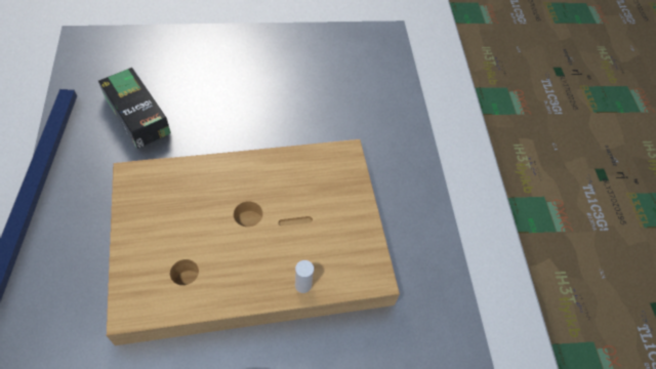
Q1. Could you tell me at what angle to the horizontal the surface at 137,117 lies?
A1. 0°.

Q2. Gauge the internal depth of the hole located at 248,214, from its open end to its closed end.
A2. 14 millimeters.

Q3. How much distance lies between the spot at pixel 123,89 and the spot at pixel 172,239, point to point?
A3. 142 millimeters.

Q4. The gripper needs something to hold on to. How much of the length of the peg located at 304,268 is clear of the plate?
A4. 26 millimeters.

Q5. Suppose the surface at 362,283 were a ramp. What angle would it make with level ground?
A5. 0°.

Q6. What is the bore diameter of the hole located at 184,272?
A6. 18 millimeters.

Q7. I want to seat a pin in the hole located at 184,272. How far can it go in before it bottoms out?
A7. 18 millimeters.

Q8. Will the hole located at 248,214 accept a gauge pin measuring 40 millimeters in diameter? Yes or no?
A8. No.

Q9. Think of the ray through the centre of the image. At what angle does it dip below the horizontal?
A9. 57°.

